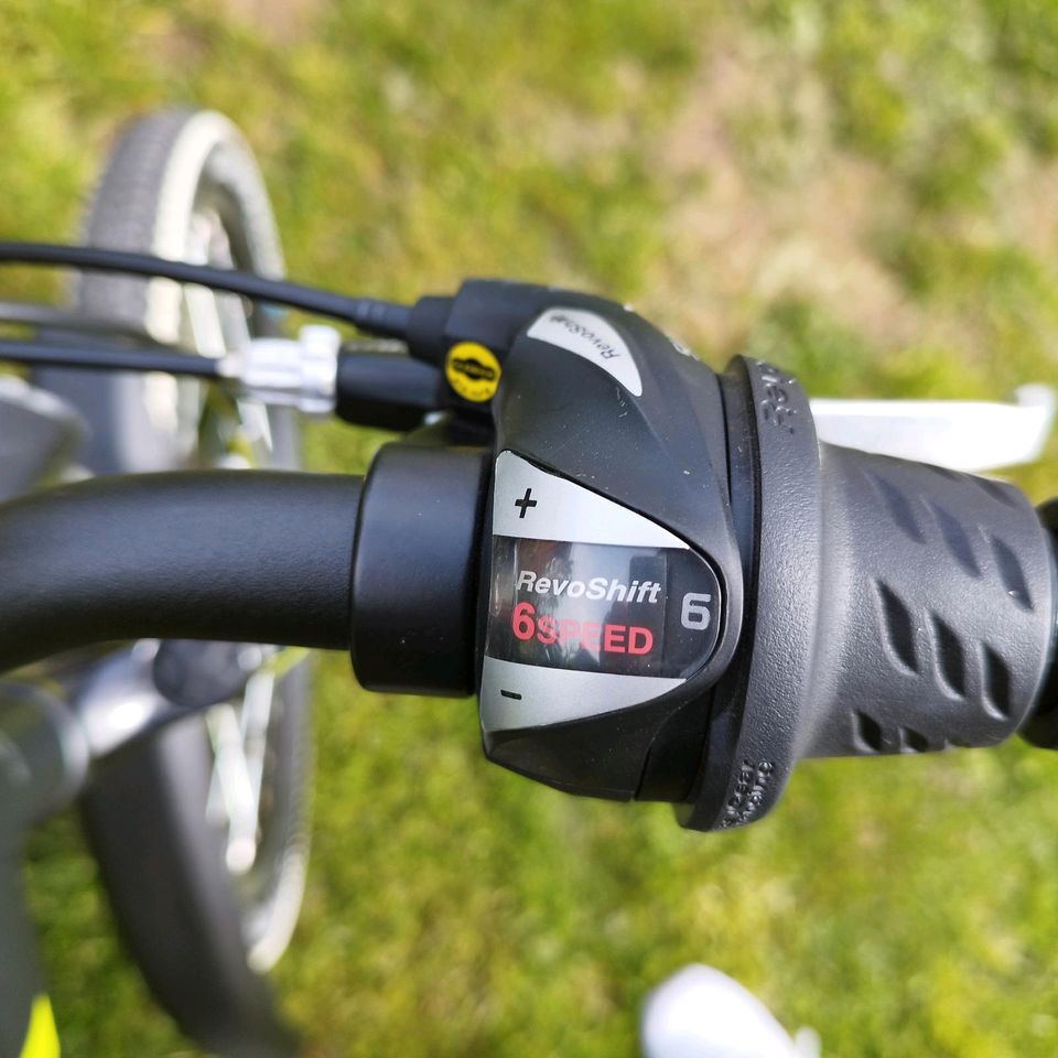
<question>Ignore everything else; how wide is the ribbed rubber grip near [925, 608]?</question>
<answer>3.6 centimeters</answer>
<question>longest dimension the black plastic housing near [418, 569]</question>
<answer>3.0 centimeters</answer>
